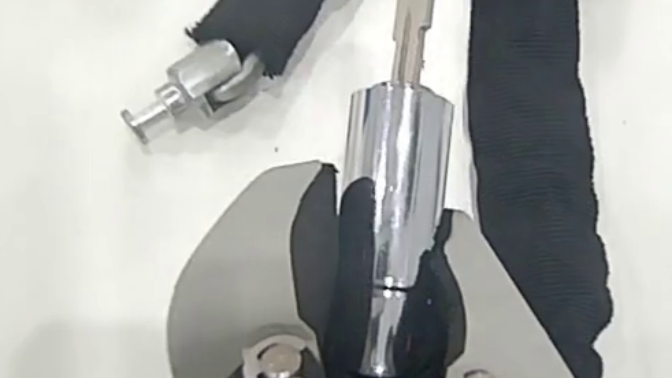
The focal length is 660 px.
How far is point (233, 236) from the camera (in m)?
0.107
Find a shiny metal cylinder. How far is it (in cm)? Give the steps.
Pixel: (398, 125)
Opposite edges: (372, 375), (404, 83)
Size in pixels = √((404 - 372)² + (375 - 83)²) = 294 px
Real size ≈ 5.2 cm
Depth = focal length × real size / size in pixels = 660 × 5.2 / 294 = 11.7 cm
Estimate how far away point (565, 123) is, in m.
0.181
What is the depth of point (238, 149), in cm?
18.3
